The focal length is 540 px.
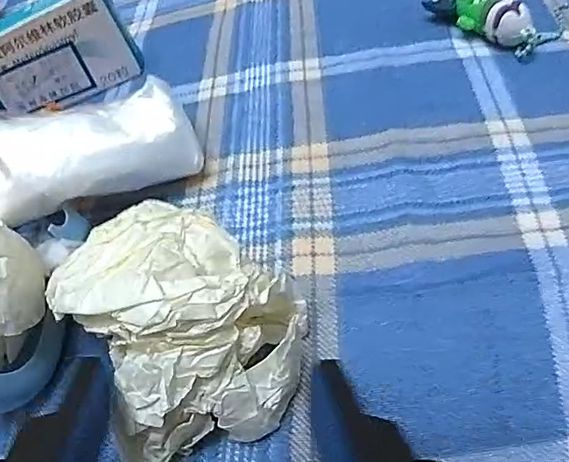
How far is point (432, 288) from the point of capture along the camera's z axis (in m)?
0.139

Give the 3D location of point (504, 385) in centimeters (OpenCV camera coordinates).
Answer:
(5.4, 3.6, 11.9)

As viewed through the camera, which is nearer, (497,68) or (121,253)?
(121,253)

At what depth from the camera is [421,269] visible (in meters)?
0.143

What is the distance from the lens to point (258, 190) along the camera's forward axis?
0.173 metres

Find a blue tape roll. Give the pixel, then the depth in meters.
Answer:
[4, 391], 0.129 meters

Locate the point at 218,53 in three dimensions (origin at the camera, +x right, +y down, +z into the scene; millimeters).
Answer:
(-27, -77, 225)

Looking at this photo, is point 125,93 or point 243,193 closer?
point 243,193

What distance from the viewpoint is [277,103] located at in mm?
196

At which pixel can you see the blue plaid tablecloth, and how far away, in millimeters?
(490, 202), 150 millimeters

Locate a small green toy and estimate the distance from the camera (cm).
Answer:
(486,14), 18.2 cm

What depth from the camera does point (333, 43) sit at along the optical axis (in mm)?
211

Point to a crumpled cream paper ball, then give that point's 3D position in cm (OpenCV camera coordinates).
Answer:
(188, 325), at (-2.0, 2.0, 11.0)

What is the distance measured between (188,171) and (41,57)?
0.322ft

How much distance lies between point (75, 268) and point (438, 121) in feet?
0.401

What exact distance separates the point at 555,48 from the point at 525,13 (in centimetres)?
1.8

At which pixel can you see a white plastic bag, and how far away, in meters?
[92,150], 0.158 meters

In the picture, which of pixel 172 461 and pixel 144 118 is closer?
pixel 172 461

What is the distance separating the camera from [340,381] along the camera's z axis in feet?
0.355

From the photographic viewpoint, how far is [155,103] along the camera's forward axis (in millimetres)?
170

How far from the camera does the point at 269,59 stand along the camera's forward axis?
0.214 meters

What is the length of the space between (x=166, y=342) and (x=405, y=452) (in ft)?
0.178
